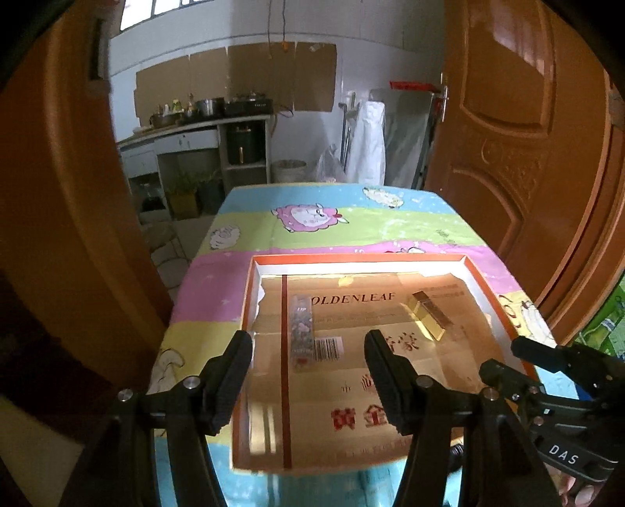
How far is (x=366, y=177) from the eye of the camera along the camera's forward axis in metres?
1.39

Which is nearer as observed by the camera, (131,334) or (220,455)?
(220,455)

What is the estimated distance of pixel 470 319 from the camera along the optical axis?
0.24 metres

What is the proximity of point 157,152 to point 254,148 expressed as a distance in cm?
72.0

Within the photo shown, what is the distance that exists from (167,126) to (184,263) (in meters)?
1.00

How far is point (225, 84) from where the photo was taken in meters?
1.42

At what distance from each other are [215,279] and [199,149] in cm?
149.1

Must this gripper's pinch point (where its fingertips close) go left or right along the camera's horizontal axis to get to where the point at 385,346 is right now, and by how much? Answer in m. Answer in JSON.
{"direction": "right", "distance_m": 0.034}

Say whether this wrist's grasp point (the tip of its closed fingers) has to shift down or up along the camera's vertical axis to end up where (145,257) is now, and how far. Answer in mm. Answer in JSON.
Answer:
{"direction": "up", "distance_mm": 51}

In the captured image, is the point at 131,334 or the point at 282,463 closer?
the point at 282,463

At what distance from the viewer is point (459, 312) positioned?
0.826ft

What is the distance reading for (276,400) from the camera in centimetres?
18.0

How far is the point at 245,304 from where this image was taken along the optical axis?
0.22 metres

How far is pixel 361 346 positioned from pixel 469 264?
207mm

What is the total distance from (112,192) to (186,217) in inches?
69.26

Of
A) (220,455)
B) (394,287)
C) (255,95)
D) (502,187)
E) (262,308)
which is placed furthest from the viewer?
(255,95)

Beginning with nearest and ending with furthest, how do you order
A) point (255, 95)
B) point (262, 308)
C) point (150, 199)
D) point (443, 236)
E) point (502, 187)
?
point (262, 308) → point (443, 236) → point (502, 187) → point (255, 95) → point (150, 199)

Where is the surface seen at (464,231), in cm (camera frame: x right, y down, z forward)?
(32.5, -8.7, 42.3)

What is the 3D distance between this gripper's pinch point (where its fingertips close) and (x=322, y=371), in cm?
8.8

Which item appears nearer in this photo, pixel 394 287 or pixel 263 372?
pixel 263 372

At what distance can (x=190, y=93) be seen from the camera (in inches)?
55.44

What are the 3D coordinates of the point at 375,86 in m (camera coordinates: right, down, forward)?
(0.567, -1.613, 1.556)

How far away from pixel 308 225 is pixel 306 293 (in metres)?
0.16

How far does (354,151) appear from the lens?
1356 mm

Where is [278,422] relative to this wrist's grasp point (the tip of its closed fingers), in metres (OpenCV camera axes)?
(-0.025, 0.087, 0.036)

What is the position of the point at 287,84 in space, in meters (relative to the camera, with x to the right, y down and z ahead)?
(-0.182, -1.537, 1.499)

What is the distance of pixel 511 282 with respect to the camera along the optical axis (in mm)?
307
